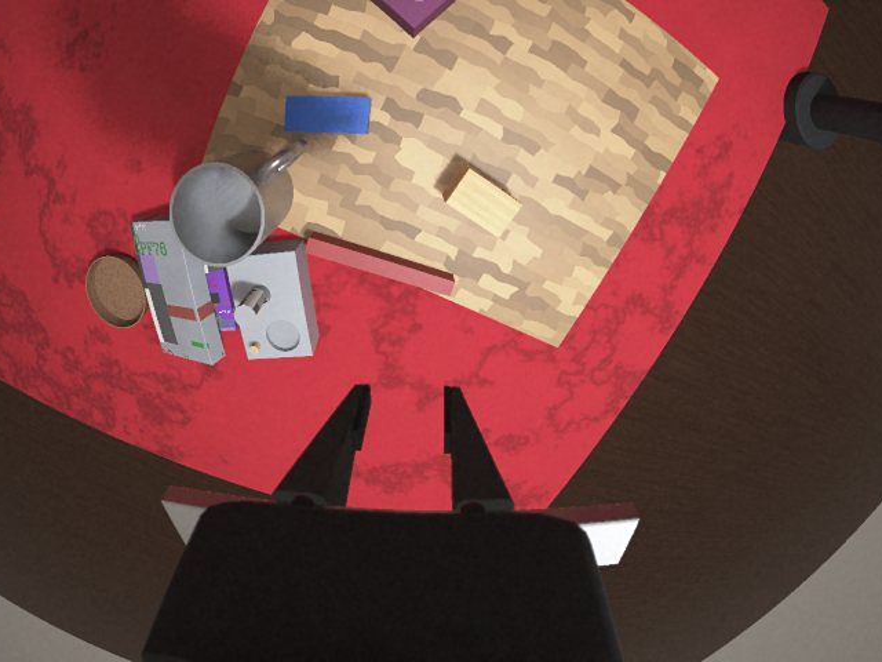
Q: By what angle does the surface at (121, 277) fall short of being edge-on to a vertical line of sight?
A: 90 deg.
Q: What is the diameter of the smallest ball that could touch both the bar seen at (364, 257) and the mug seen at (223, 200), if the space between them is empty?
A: 3 centimeters.
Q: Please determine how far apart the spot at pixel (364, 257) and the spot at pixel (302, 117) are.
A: 13 centimeters.
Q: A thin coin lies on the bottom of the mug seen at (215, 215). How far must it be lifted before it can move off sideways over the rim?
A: 8 centimeters.
